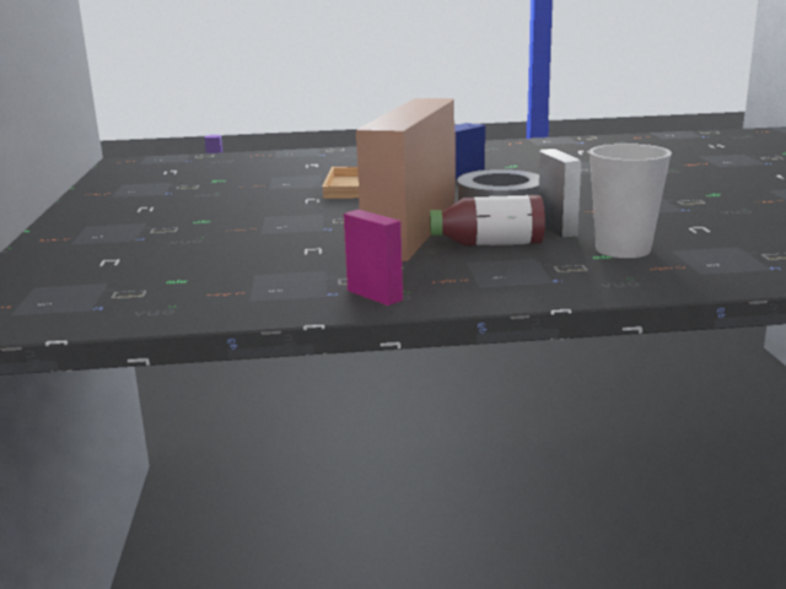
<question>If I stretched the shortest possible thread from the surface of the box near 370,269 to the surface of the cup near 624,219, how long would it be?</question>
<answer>approx. 253 mm</answer>
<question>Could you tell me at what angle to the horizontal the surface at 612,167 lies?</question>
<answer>approx. 83°</answer>
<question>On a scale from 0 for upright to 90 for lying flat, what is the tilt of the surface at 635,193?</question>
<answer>approx. 7°</answer>
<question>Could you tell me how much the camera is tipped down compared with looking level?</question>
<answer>approx. 21°</answer>
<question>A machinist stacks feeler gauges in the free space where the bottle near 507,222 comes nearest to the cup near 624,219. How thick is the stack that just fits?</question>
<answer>approx. 56 mm</answer>
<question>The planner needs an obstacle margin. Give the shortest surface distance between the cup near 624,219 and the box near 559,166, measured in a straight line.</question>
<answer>approx. 28 mm</answer>
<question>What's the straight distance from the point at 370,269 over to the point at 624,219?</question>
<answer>approx. 298 mm</answer>
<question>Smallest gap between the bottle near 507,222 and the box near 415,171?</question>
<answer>approx. 6 mm</answer>
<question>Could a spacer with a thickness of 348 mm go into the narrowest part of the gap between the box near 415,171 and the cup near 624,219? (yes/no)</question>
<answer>no</answer>
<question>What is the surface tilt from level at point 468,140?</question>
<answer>approx. 90°</answer>
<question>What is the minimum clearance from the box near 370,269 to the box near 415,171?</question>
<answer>approx. 85 mm</answer>
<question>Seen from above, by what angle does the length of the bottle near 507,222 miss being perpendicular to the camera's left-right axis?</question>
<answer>approx. 89°</answer>
